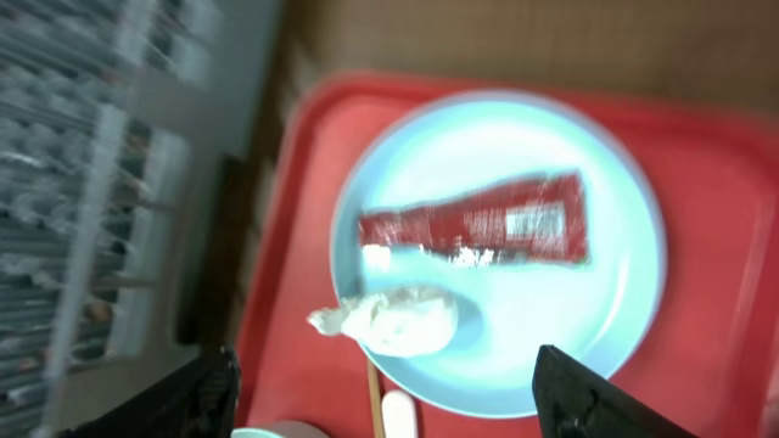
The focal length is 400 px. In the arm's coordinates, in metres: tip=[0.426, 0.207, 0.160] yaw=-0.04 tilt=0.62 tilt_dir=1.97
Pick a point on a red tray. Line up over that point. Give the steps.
Red tray: pixel (696, 372)
Spot straight below the gripper: (458, 306)
Error right in the picture ≈ 0.122 m
Error up in the picture ≈ -0.031 m
Picture right, in the arm's axes = (cos(yaw), sin(yaw)) = (cos(-0.04), sin(-0.04)) = (0.999, -0.040)
Picture up, in the arm's axes = (-sin(yaw), cos(yaw)) = (0.040, 0.999)
Move = error right · picture right + error up · picture up = 0.122 · (0.999, -0.040) + (-0.031) · (0.040, 0.999) = (0.121, -0.036) m
Target = tip + move = (0.426, 0.207) + (0.121, -0.036) = (0.547, 0.171) m
Distance to move = √(0.121² + (-0.036)²) = 0.126 m
Lined up already (within 0.02 m)? 0.126 ≥ 0.02, so no
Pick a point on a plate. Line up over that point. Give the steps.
Plate: pixel (485, 138)
Spot straight below the gripper: (458, 306)
Error right in the picture ≈ 0.018 m
Error up in the picture ≈ 0.102 m
Picture right, in the arm's axes = (cos(yaw), sin(yaw)) = (cos(-0.04), sin(-0.04)) = (0.999, -0.040)
Picture up, in the arm's axes = (-sin(yaw), cos(yaw)) = (0.040, 0.999)
Move = error right · picture right + error up · picture up = 0.018 · (0.999, -0.040) + 0.102 · (0.040, 0.999) = (0.022, 0.101) m
Target = tip + move = (0.426, 0.207) + (0.022, 0.101) = (0.448, 0.308) m
Distance to move = √(0.022² + 0.101²) = 0.103 m
Lined up already (within 0.02 m)? 0.103 ≥ 0.02, so no
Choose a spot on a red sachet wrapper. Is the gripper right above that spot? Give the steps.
Red sachet wrapper: pixel (515, 223)
Spot straight below the gripper: (458, 306)
Error right in the picture ≈ 0.033 m
Error up in the picture ≈ 0.049 m
Picture right, in the arm's axes = (cos(yaw), sin(yaw)) = (cos(-0.04), sin(-0.04)) = (0.999, -0.040)
Picture up, in the arm's axes = (-sin(yaw), cos(yaw)) = (0.040, 0.999)
Move = error right · picture right + error up · picture up = 0.033 · (0.999, -0.040) + 0.049 · (0.040, 0.999) = (0.035, 0.048) m
Target = tip + move = (0.426, 0.207) + (0.035, 0.048) = (0.461, 0.255) m
Distance to move = √(0.035² + 0.048²) = 0.059 m
Lined up (within 0.02 m)? 0.059 ≥ 0.02, so no
